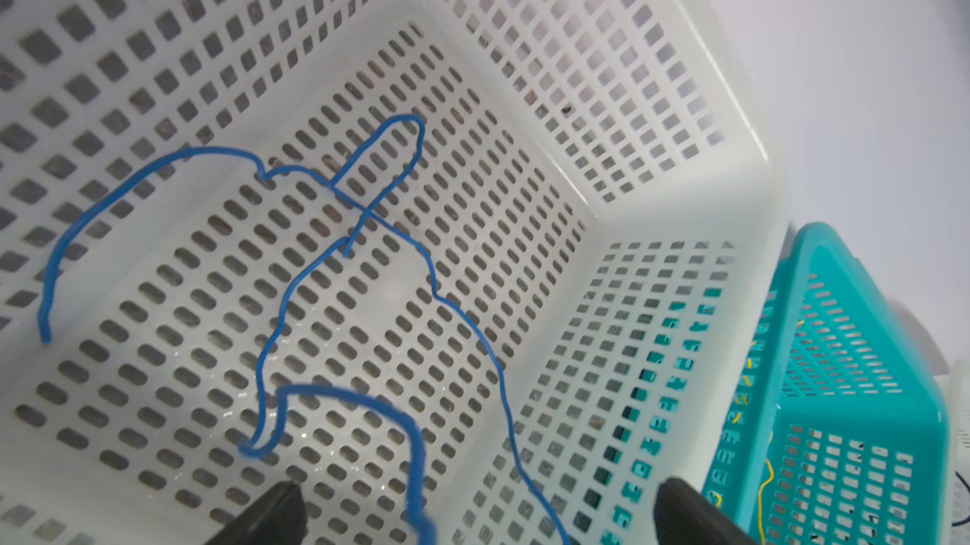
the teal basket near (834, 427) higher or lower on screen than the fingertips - higher
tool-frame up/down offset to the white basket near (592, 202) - 2.9 centimeters up
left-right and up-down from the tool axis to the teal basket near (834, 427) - 33.6 centimeters right, then 15.9 centimeters down
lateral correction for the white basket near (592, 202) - right
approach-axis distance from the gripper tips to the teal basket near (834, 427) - 18.1 centimeters
